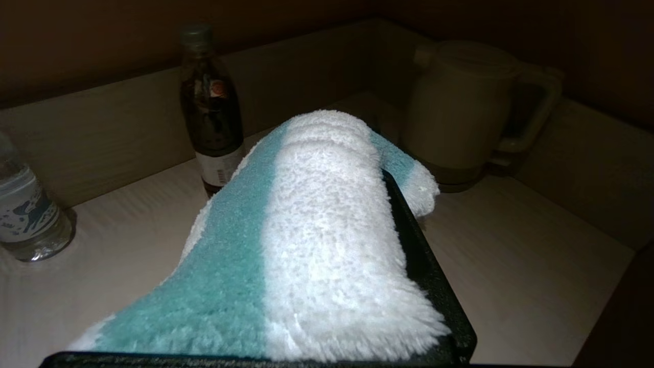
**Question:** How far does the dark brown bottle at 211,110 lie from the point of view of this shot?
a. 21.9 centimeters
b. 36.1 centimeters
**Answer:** b

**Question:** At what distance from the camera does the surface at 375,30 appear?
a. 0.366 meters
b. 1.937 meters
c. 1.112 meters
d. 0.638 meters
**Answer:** d

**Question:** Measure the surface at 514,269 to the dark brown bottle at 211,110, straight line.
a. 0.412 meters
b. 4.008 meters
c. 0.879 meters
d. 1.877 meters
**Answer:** a

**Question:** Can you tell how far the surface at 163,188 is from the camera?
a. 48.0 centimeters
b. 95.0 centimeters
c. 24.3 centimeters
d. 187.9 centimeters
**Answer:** a

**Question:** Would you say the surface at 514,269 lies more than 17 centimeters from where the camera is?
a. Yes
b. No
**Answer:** a

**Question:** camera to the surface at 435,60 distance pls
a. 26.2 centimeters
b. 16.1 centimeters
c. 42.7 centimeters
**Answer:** c

